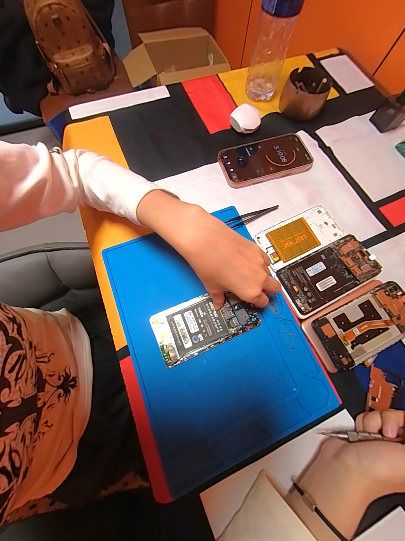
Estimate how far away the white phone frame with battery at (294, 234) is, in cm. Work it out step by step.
Edge pixels: (266, 253), (332, 218)
True size across the view ≈ 12.4 cm
Apparent size = √((332 − 266)² + (253 − 218)²) = 75 px
Focal length ≈ 200 px
Distance from the camera = focal length × true size ÷ apparent size = 200 × 12.4 ÷ 75 = 33.1 cm
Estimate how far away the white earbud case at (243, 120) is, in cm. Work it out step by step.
Edge pixels: (229, 118), (260, 118)
True size across the view ≈ 6.0 cm
Apparent size = 260 − 229 = 31 px
Distance from the camera = focal length × true size ÷ apparent size = 200 × 6.0 ÷ 31 = 38.7 cm
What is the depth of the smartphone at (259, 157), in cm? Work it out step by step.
Edge pixels: (222, 170), (307, 149)
True size across the view ≈ 16.3 cm
Apparent size = √((307 − 222)² + (170 − 149)²) = 88 px
Distance from the camera = focal length × true size ÷ apparent size = 200 × 16.3 ÷ 88 = 37.0 cm
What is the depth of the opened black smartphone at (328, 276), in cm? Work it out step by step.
Edge pixels: (287, 299), (369, 252)
True size across the view ≈ 14.3 cm
Apparent size = √((369 − 287)² + (299 − 252)²) = 95 px
Distance from the camera = focal length × true size ÷ apparent size = 200 × 14.3 ÷ 95 = 30.1 cm
